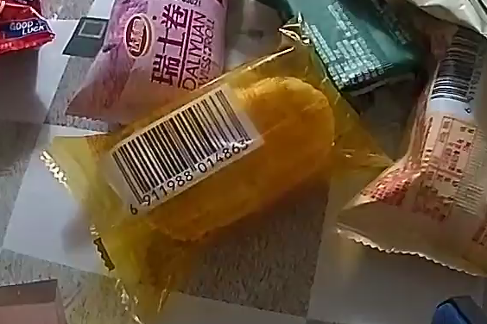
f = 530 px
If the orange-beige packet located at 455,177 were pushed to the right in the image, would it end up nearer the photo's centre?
No
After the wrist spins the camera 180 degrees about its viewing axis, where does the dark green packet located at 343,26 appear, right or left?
Left
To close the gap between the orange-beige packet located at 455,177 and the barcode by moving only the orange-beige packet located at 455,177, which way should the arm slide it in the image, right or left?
Left
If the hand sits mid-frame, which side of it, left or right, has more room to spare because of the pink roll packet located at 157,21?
Right
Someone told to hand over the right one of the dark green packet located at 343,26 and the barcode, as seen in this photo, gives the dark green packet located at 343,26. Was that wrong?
No
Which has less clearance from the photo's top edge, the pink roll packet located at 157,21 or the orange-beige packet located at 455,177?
The pink roll packet
